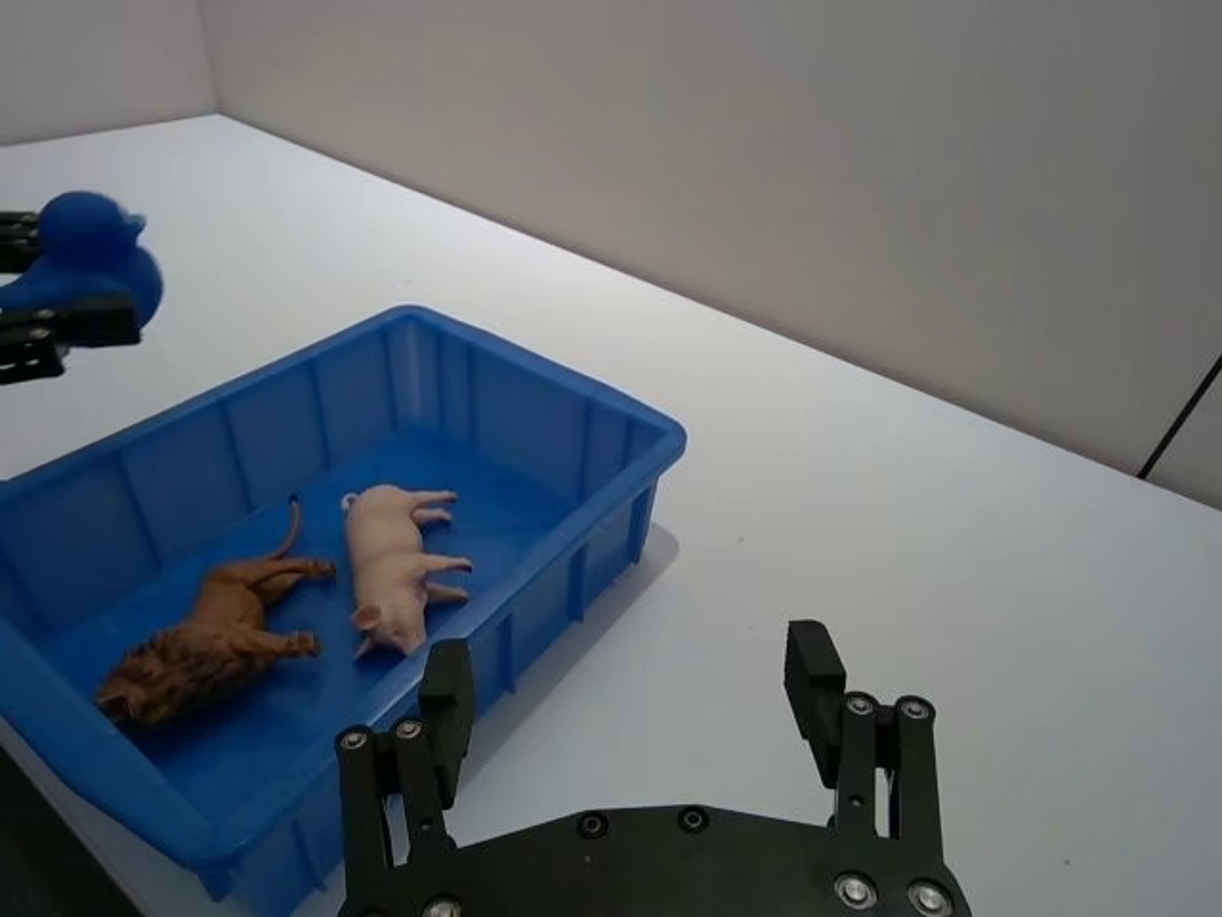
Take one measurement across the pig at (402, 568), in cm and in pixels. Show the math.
True span ≈ 5.2 cm
Opposite edges: (350, 573), (471, 562)
Apparent span = sqrt((471 - 350)^2 + (573 - 562)^2) = 121 px
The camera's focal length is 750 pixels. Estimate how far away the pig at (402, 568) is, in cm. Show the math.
Depth = focal length * true span / apparent span = 750 * 5.2 / 121 = 32.2 cm
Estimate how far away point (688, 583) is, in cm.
36.6
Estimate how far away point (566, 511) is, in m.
0.392
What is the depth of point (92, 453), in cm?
29.0
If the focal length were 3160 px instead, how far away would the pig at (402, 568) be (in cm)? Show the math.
Depth = focal length * true span / apparent span = 3160 * 5.2 / 121 = 135.8 cm
